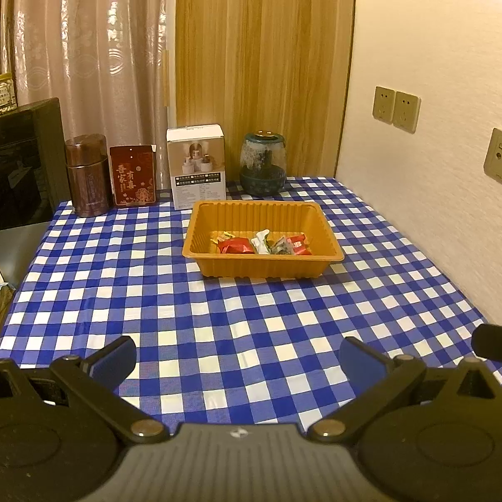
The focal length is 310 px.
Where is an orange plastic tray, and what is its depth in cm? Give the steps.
Location: (205, 267)
Opposite edges: (185, 239), (337, 241)
Size in pixels = √((337 − 185)² + (241 − 239)²) = 152 px
Actual size ≈ 27.7 cm
Depth = focal length × actual size ÷ size in pixels = 310 × 27.7 ÷ 152 = 56.5 cm
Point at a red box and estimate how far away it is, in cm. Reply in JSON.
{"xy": [133, 176], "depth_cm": 71.9}
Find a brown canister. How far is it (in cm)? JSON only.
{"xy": [87, 175], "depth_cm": 66.7}
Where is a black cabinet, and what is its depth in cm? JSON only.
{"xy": [11, 167], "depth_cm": 74.4}
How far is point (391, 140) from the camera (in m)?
0.682
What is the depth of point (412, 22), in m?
0.476
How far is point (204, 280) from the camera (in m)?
0.555
